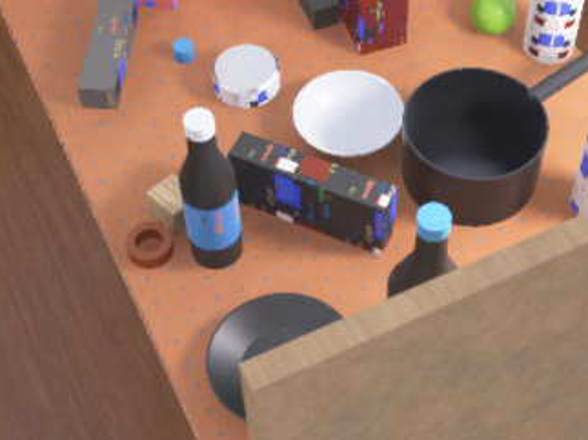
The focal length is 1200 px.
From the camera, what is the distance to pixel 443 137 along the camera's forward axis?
1.479 metres

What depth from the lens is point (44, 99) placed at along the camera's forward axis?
1541mm

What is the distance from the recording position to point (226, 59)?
1524 millimetres

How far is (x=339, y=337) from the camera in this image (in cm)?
72.8

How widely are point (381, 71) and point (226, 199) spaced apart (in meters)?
0.364

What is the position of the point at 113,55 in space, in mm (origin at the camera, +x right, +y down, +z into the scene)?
(-227, -208, 1528)

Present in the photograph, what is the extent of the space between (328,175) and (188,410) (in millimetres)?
296

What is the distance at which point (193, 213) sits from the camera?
1.300 meters

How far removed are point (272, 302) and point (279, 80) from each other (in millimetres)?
331

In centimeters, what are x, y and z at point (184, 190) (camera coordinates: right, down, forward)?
(-11.5, -3.2, 127.6)

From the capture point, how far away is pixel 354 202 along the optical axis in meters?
1.326

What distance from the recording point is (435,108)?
1.464 metres

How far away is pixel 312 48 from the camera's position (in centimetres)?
157.8

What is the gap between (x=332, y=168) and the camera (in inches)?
53.07

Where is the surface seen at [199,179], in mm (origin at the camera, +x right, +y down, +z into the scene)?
(-98, -43, 1257)
